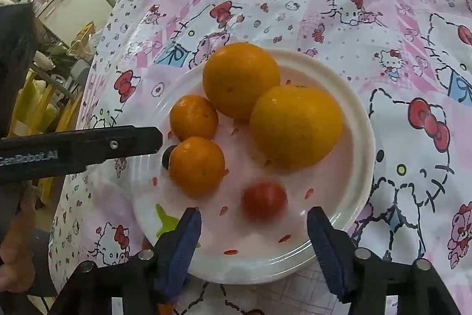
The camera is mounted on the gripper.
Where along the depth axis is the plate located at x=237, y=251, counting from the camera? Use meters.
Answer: 0.142 m
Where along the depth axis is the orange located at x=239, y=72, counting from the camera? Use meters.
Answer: 0.152 m
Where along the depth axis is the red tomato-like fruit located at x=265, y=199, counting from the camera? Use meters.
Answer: 0.139 m
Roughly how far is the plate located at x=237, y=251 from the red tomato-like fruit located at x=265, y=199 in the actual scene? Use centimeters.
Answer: 4.2 cm
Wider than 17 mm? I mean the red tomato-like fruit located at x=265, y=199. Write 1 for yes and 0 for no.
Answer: 1
